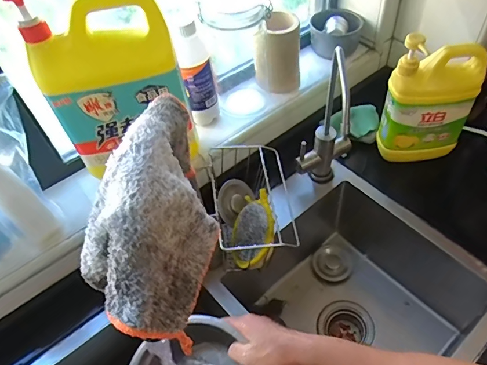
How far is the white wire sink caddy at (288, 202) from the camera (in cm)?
62.8
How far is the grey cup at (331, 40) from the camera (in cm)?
82.7
